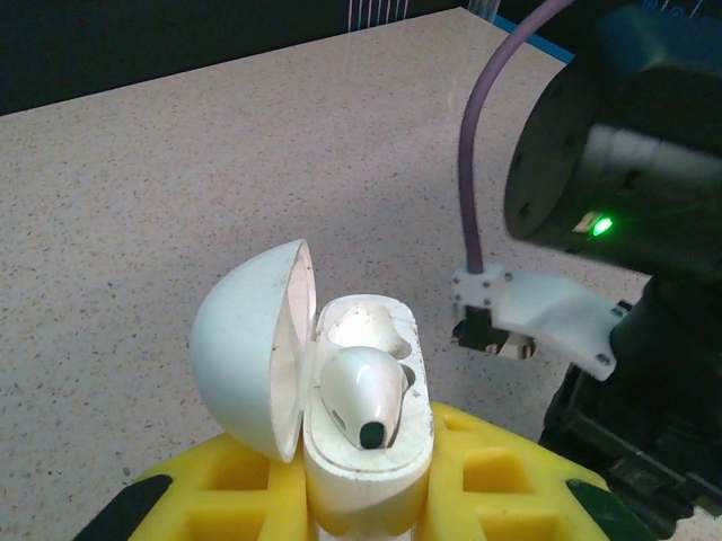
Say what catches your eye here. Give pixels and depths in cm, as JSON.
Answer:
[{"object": "seated bud", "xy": [361, 397], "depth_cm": 6.5}, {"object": "case", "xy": [243, 361], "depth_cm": 6.3}]

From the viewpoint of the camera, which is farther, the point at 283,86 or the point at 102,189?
the point at 283,86

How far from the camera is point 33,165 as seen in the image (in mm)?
403

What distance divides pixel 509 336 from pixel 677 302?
6.9 centimetres

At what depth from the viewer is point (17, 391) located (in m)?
0.275

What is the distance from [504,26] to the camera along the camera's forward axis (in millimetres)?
752

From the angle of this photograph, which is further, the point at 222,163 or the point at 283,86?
the point at 283,86

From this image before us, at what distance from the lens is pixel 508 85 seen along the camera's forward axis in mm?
587

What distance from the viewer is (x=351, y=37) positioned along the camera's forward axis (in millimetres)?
631

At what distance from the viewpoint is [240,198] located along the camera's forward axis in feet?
1.318

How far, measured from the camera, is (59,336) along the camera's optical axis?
300mm

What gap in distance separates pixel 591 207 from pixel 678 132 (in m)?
0.026

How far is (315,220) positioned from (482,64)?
0.396 m

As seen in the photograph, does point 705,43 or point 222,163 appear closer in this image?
point 705,43

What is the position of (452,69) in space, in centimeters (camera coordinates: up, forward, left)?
(27.6, 60.0, -12.6)

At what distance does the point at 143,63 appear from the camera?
50.1 cm

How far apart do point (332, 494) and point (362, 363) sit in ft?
0.063

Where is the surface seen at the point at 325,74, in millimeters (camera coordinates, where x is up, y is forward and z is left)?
(248, 557, 45)
